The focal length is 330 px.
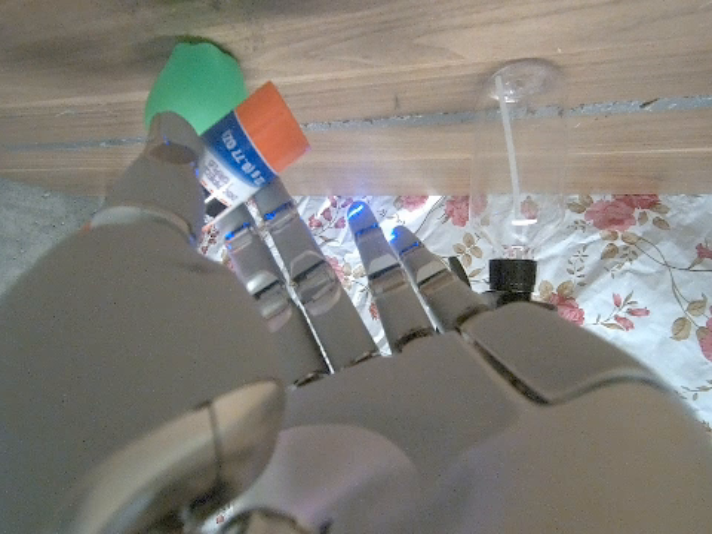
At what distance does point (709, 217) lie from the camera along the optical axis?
459 millimetres

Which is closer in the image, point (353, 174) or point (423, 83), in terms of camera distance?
point (423, 83)

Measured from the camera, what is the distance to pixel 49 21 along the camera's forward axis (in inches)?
8.40

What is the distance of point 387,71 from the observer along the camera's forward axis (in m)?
0.243

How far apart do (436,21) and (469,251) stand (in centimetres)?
37.6

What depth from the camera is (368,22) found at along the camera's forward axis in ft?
0.653

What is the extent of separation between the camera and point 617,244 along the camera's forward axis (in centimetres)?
47.2

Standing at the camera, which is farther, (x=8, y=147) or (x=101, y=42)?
(x=8, y=147)

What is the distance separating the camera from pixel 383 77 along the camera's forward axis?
0.822ft

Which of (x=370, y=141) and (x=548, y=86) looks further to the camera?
(x=370, y=141)

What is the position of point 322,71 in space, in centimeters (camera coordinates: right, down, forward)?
(-2.5, -13.2, 24.8)

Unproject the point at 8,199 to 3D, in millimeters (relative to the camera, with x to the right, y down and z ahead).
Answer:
(-646, -115, 618)

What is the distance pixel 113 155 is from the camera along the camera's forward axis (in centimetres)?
45.2

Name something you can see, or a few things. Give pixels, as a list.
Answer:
- orange cap (276,125)
- glue stick (248,141)

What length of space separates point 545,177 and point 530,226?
0.041m

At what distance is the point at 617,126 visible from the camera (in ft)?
0.978

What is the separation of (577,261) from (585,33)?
0.362 metres

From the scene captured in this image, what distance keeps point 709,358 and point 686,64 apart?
385mm
